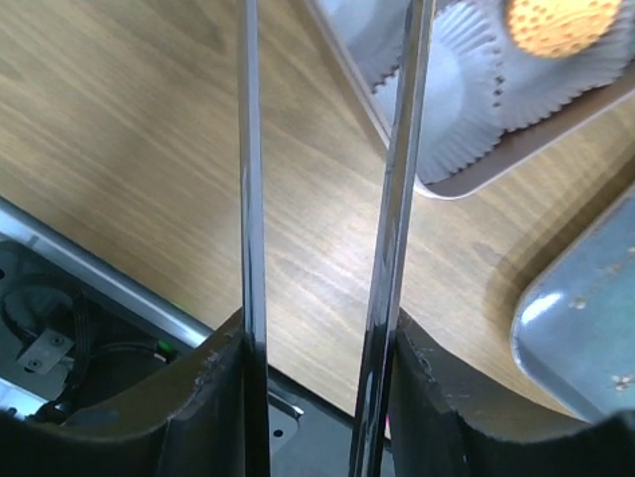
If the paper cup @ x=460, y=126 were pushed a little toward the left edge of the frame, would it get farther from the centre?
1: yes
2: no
2
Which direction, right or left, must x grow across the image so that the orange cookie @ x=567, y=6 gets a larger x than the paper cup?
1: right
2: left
1
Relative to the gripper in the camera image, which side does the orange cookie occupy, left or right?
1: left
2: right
2
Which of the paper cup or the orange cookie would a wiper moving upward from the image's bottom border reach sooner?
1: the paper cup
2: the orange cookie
1
